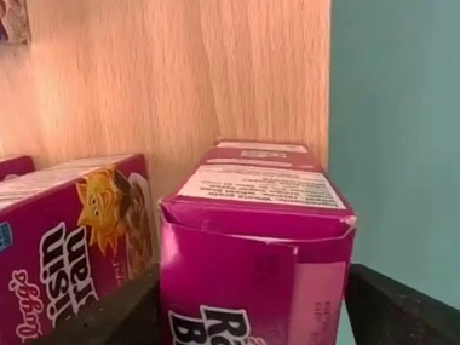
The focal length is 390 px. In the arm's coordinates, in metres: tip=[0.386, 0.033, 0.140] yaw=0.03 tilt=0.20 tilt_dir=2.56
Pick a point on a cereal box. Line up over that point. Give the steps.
Cereal box: at (249, 287)
Where the gripper would land: (258, 280)
Error right in the image ~ 0.000 m
Error up in the image ~ 0.010 m
Image right, in the arm's axes = (cos(yaw), sin(yaw)) = (cos(0.03), sin(0.03)) = (1.000, 0.030)
Image up, in the arm's axes = (-sin(yaw), cos(yaw)) = (-0.030, 1.000)
Move = error right * image right + error up * image up = 0.000 * (1.000, 0.030) + 0.010 * (-0.030, 1.000) = (0.000, 0.010) m
New position = tip + move = (0.386, 0.033) + (0.000, 0.010) = (0.386, 0.043) m
Length of the move = sqrt(0.000**2 + 0.010**2) = 0.010 m
Lined up already (within 0.02 m)? 0.010 < 0.02, so yes
